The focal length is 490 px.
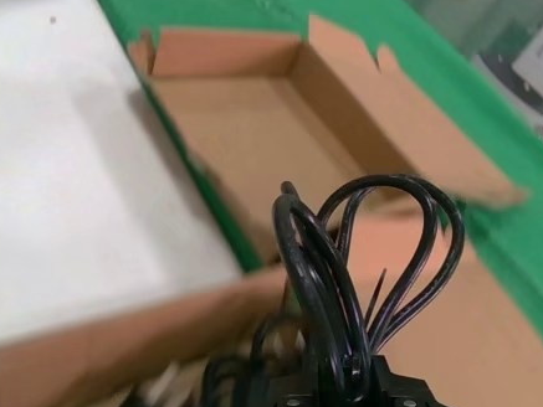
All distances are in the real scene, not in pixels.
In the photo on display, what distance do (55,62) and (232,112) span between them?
0.168 metres

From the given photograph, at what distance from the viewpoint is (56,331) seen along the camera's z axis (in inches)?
9.42

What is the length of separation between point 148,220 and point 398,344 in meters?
0.209

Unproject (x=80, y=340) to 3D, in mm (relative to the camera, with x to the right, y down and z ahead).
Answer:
(-94, 68, 248)

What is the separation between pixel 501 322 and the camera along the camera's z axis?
42.0 cm

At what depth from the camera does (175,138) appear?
17.66 inches

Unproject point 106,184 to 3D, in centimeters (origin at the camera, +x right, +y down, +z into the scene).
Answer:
(-12.8, -1.5, 39.0)

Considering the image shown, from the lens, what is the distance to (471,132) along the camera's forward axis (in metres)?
0.668

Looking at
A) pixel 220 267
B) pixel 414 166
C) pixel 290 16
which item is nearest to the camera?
pixel 220 267

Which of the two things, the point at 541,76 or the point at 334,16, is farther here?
the point at 541,76

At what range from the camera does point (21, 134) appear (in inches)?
15.51

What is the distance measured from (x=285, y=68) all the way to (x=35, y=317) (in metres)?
0.377

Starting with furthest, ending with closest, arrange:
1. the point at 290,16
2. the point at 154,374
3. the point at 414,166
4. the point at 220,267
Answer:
the point at 290,16 > the point at 414,166 > the point at 220,267 > the point at 154,374

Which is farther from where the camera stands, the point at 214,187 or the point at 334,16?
the point at 334,16

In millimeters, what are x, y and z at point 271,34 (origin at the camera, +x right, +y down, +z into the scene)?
(0, -182, 520)

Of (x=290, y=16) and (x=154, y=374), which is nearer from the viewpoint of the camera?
(x=154, y=374)

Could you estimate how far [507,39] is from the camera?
3.496 m

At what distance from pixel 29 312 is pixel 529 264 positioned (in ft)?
1.539

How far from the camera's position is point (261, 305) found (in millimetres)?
322

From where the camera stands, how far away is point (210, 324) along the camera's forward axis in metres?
0.300

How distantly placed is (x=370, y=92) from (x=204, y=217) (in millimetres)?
305

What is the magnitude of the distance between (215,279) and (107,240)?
0.082 metres

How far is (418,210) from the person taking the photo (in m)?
0.427
